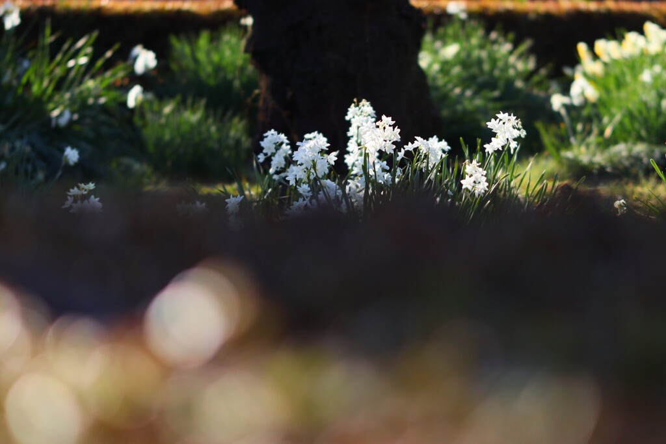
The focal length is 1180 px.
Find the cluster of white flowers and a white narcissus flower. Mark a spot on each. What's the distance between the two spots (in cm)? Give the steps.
Cluster of white flowers: pixel (369, 162), depth ≈ 215.1 cm
White narcissus flower: pixel (505, 132), depth ≈ 216.6 cm
Offset in the image plane ≈ 25.5 cm
Depth offset = 216.6 - 215.1 = 1.5 cm
Straight-line distance = sqrt(offset in the image plane^2 + depth offset^2) = sqrt(25.5^2 + 1.5^2) = 25.5 cm
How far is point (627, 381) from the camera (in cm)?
121.4
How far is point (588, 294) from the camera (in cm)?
130.7
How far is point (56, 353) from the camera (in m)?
1.28
